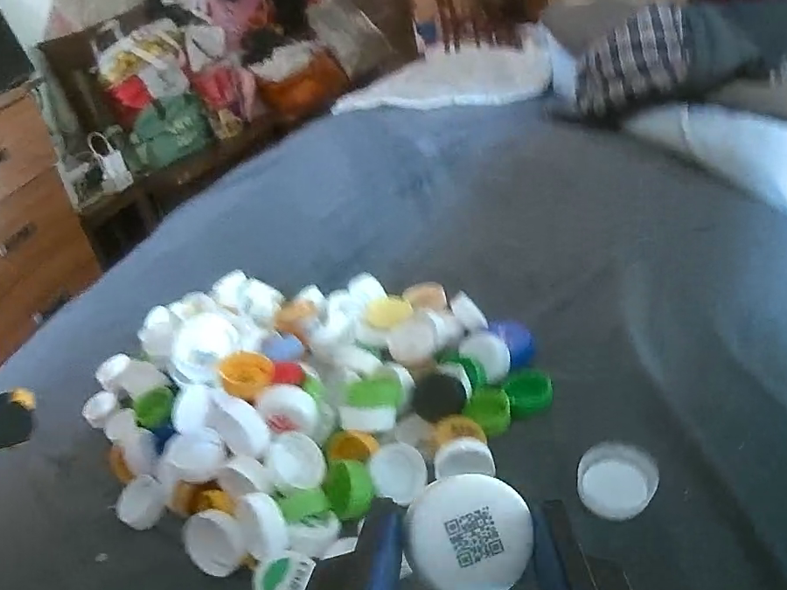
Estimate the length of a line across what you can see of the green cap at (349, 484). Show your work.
Real span ≈ 2.9 cm
Opposite edges: (349, 460), (349, 520)
Apparent span = 520 − 460 = 60 px
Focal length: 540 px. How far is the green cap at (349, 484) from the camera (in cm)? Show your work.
Depth = focal length × real span ÷ apparent span = 540 × 2.9 ÷ 60 = 26.1 cm
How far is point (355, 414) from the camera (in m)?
0.276
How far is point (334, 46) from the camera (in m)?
1.629
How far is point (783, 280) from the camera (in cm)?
39.0
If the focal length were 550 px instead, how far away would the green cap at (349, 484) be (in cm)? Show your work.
Depth = focal length × real span ÷ apparent span = 550 × 2.9 ÷ 60 = 26.6 cm
